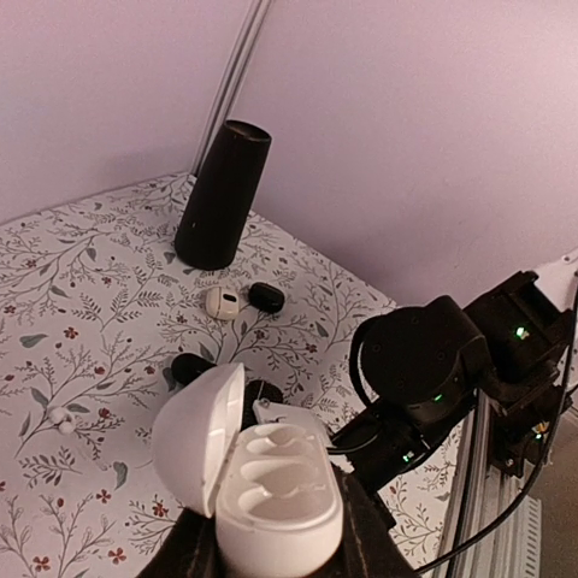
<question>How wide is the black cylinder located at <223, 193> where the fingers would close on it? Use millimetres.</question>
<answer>About 83 mm</answer>
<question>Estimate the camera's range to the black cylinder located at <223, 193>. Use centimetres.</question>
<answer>About 54.2 cm</answer>
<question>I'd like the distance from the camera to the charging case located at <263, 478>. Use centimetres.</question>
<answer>About 7.4 cm</answer>
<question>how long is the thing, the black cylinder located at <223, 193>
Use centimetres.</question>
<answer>About 22.1 cm</answer>
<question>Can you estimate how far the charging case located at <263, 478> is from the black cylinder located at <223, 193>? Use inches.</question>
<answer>About 19.7 in</answer>
